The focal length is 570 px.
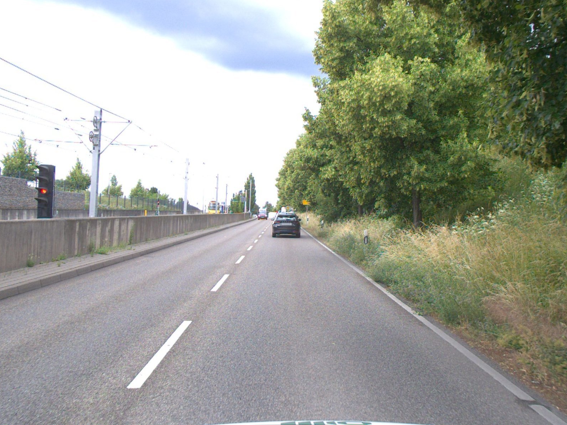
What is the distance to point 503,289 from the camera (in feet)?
25.7

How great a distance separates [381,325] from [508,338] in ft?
5.53

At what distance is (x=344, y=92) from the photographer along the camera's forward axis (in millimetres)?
15966

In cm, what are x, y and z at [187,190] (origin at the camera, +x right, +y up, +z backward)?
(-1043, 231, -6263)

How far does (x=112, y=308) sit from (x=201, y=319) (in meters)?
1.81

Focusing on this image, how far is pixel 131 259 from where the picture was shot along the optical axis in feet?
59.8

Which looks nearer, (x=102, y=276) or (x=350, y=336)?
(x=350, y=336)

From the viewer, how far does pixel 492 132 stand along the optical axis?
20.0 ft

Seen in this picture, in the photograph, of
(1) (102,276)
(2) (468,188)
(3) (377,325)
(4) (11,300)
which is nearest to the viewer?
(3) (377,325)

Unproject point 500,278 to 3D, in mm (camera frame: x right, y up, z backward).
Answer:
(3206, -922, -8397)

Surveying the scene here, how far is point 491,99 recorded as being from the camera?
6.09 meters

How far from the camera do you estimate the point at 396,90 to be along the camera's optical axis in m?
14.7

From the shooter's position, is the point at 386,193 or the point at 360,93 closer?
the point at 360,93

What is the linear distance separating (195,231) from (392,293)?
27.6m

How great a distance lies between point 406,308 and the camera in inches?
369

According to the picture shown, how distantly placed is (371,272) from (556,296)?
5481 mm

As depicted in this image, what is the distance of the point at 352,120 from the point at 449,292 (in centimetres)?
824

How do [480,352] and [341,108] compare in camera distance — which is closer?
[480,352]

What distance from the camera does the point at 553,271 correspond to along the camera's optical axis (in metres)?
9.65

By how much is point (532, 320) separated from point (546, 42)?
315 cm

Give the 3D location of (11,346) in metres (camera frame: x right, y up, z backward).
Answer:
(-3.09, -1.45, -6.60)

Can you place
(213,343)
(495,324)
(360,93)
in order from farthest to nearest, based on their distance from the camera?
1. (360,93)
2. (495,324)
3. (213,343)

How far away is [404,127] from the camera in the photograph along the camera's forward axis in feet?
50.5
